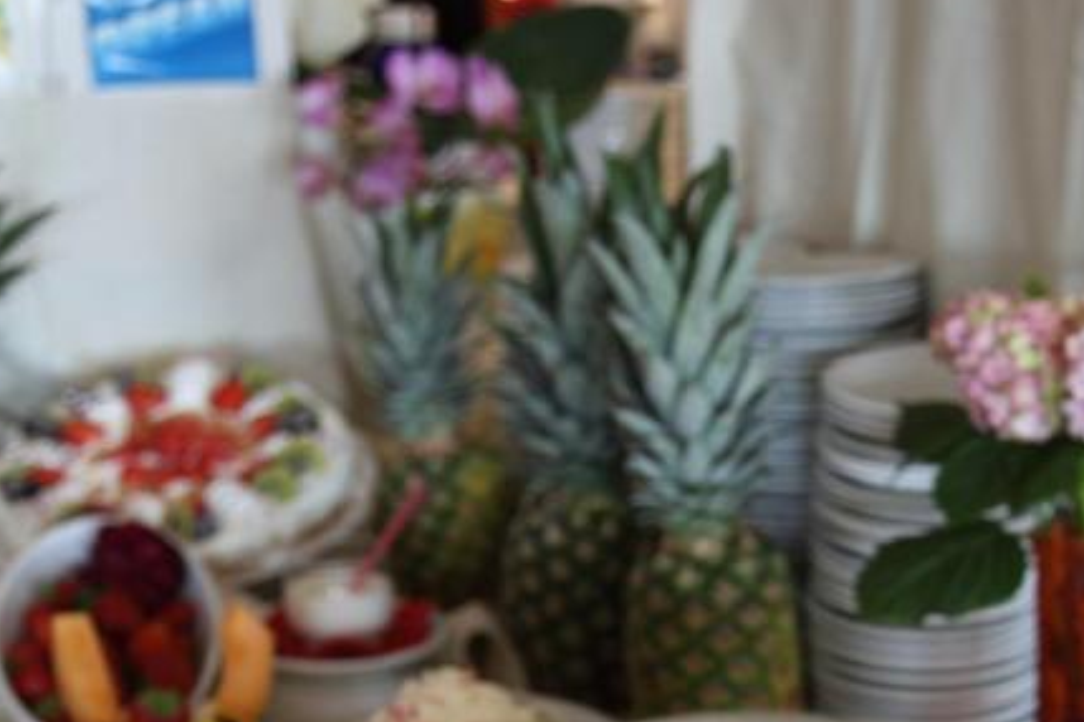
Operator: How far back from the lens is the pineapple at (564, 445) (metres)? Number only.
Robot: 2.219
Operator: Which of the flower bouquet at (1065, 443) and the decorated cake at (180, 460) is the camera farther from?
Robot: decorated cake
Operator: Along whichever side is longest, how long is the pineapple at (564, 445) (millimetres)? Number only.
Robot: 354
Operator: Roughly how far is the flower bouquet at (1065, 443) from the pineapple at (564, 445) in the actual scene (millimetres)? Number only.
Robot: 502
